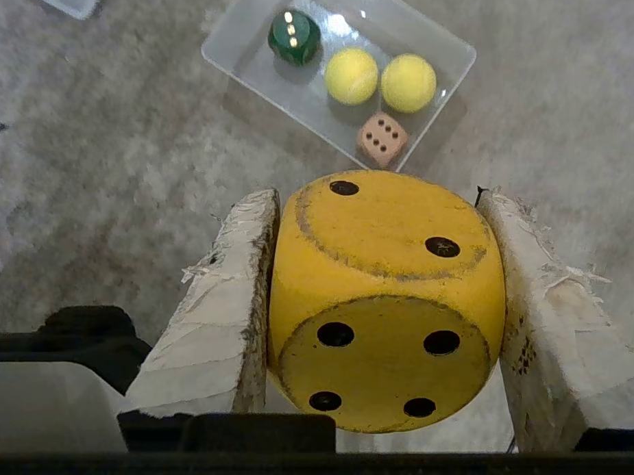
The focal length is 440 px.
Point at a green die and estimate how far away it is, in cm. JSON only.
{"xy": [294, 32], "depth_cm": 51.6}
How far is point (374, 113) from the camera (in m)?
0.56
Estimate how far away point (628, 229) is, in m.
0.55
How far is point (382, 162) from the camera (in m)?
0.52
